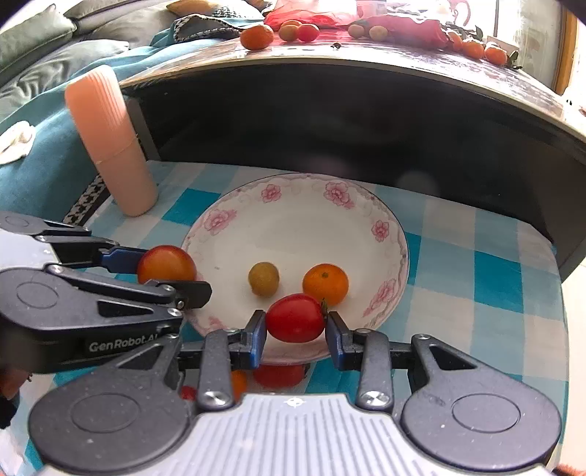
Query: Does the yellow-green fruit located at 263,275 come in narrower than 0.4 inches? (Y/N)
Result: N
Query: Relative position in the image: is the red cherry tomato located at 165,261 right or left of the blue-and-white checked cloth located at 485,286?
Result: left
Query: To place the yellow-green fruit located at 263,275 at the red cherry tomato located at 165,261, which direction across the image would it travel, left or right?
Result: left
